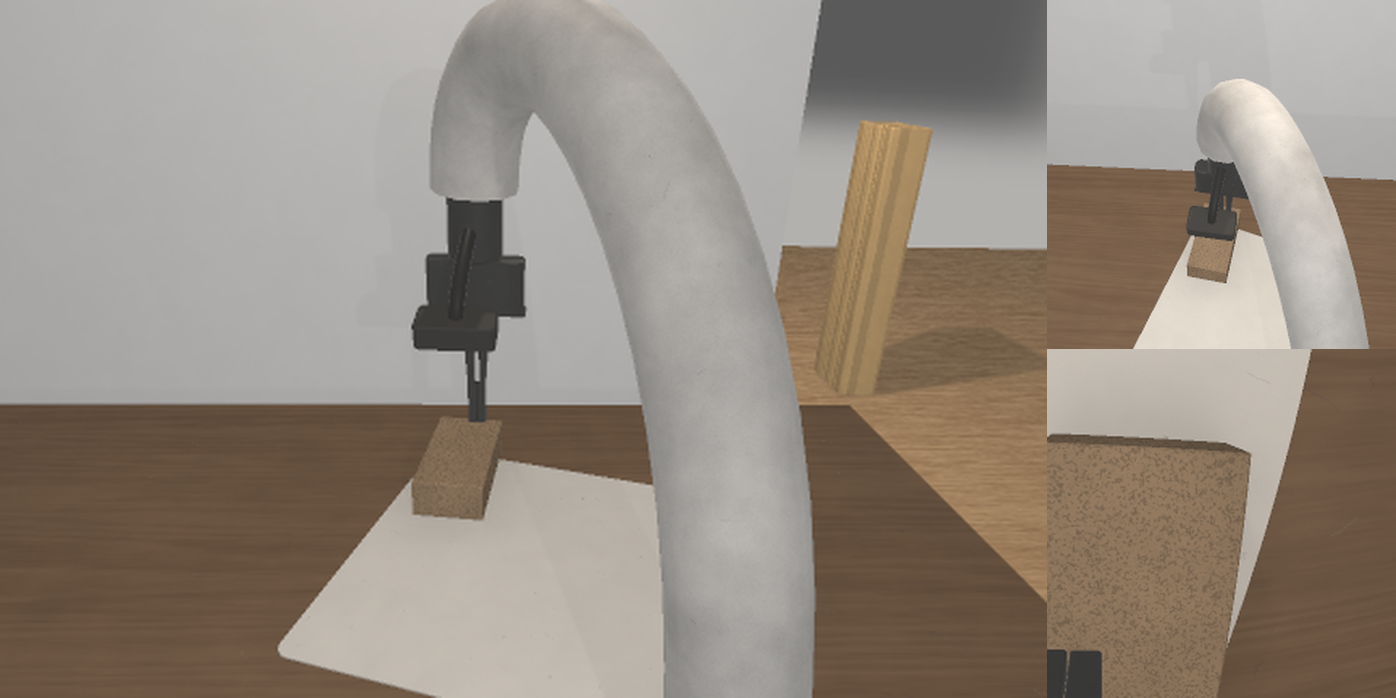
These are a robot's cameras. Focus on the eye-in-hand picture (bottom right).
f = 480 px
Looking at this photo, would you say point [1245, 367] is nearer to the camera than the box at pixel [1143, 583]? (Y/N)
=> N
In three-dimensional space, how far apart are the box at pixel [1143, 583] and point [1245, 367]? Use mm.
=> 96
How much farther from the viewer is point [1372, 506] than point [1154, 375]? Use mm.
=> 40
how far apart point [1154, 375] and point [1154, 588]
Use mm.
=> 83
Give me the range from the camera to point [1154, 588]. Use mm.
=> 164
